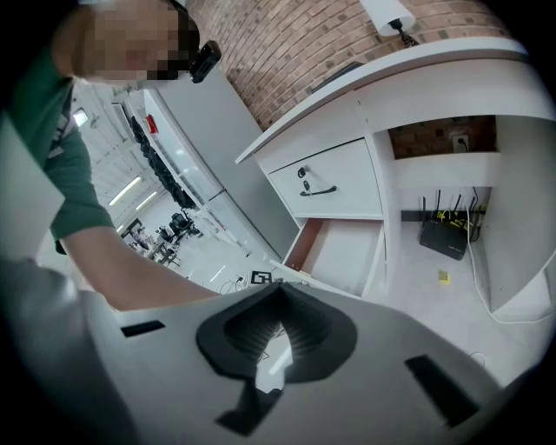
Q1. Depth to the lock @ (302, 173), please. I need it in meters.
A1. 0.298 meters

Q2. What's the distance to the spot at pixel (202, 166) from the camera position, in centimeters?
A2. 61.4 centimeters

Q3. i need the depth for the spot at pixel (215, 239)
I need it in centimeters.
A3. 259.0 centimeters

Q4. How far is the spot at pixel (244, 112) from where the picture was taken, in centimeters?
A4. 74.3 centimeters

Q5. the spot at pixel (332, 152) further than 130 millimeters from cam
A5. yes

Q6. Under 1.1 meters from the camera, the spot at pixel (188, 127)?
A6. yes

